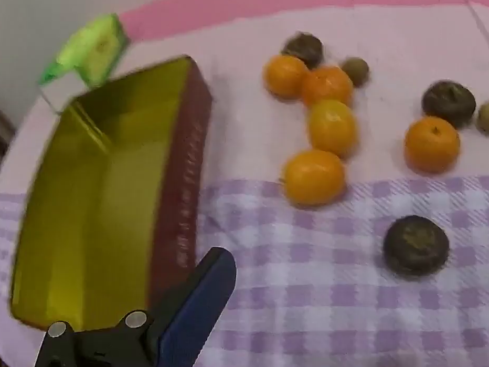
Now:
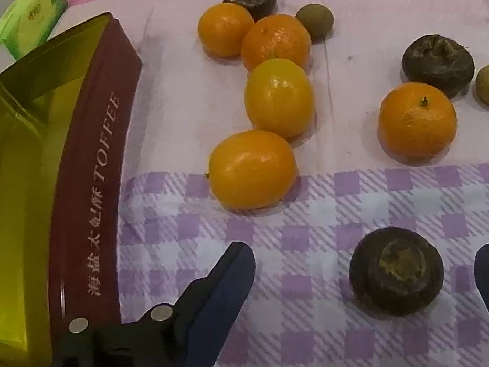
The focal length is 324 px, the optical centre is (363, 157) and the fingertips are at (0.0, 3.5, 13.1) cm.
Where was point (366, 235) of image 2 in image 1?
[394, 223]
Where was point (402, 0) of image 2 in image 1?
[421, 51]
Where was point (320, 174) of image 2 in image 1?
[361, 182]
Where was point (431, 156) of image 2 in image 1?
[442, 170]
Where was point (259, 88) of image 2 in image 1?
[318, 121]
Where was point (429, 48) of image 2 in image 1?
[441, 90]
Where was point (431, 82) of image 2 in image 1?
[442, 116]
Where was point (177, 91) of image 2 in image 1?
[247, 120]
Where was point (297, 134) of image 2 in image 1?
[346, 154]
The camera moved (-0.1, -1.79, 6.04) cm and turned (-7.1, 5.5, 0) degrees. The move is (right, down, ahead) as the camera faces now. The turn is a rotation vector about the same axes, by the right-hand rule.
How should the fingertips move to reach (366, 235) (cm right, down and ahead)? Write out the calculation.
Same point in image 1: (394, 223)
Lens distortion: small
With the camera's turn undone = (394, 223) rotated by (7.1, -5.5, 0) degrees = (363, 182)
Parallax in y = 182 − 235 = -53 px
Pixels from centre = 182 − 157 = 25 px
Depth = (focal length × move down − pixels from centre × move ahead) ÷ parallax = (324 × (-1.79) − 25 × 6.04) ÷ (-53) = (-579.96 − 151) ÷ (-53) = -730.96 ÷ (-53) = 13.8 cm
Right of the camera = (x − centre x) × depth ÷ focal length = (366 − 363) × 13.8 ÷ 324 = 0.1 cm
Down from the camera = (y − centre y) × depth ÷ focal length = (235 − 157) × 13.8 ÷ 324 = 3.3 cm
From the fingertips = (right, down, depth) − fingertips = (0.1, 3.3, 13.8) − (0.0, 3.5, 13.1) = (0.1, -0.2, 0.7) cm
Would the fingertips close on that exact spot? maybe
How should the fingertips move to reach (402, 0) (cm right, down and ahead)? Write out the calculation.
Same point in image 1: (421, 51)
Lens distortion: too large to triangulate
Depth by eye ≈ 22.8 cm
Right of the camera ≈ 3.0 cm
Down from the camera ≈ -12.2 cm
From the fingertips = (right, down, depth) − fingertips = (3.0, -12.2, 22.8) − (0.0, 3.5, 13.1) = (3.0, -15.7, 9.7) cm
Would the fingertips close on that exact spot? no
